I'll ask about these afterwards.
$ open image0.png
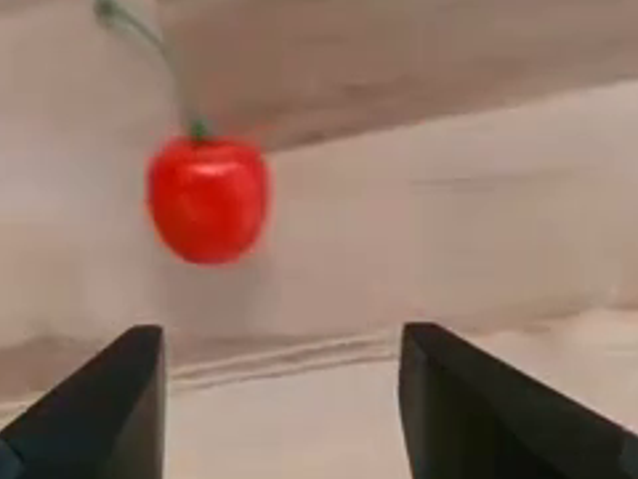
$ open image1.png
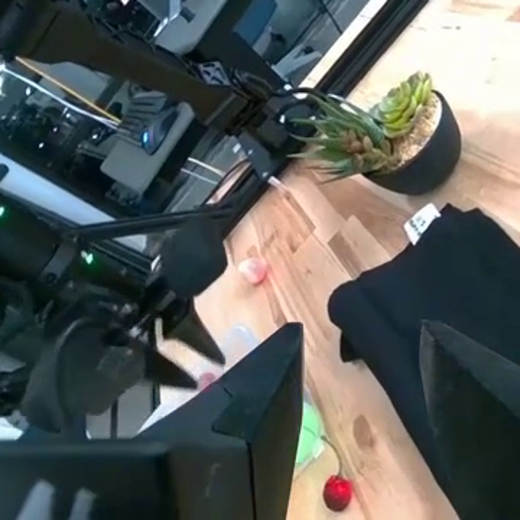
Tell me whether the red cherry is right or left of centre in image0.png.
Left.
